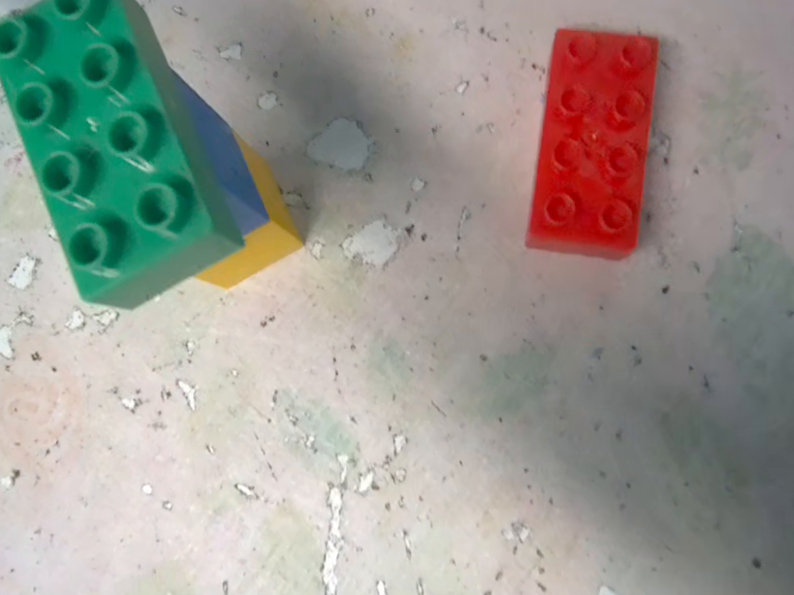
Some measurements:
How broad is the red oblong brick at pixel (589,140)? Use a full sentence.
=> The span of the red oblong brick at pixel (589,140) from edge to edge is 3.2 cm.
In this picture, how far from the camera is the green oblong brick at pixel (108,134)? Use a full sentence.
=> The depth of the green oblong brick at pixel (108,134) is 13.4 cm.
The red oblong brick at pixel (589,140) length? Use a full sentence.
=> Tip to tip, the red oblong brick at pixel (589,140) measures about 6.6 cm.
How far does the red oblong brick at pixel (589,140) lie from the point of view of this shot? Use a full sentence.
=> The picture puts the red oblong brick at pixel (589,140) at a depth of 20.2 cm.
